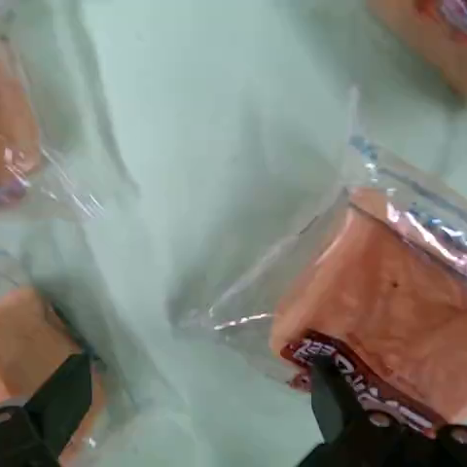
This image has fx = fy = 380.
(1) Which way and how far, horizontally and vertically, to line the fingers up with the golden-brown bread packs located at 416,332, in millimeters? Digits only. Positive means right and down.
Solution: [72, -24]
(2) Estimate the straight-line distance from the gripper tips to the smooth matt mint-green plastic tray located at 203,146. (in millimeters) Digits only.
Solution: 94
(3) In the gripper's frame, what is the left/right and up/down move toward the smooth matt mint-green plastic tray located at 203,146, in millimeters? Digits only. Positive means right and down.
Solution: [-1, -90]
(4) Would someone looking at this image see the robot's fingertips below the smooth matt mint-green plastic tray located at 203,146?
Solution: yes
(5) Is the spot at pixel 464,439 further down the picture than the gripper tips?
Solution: yes
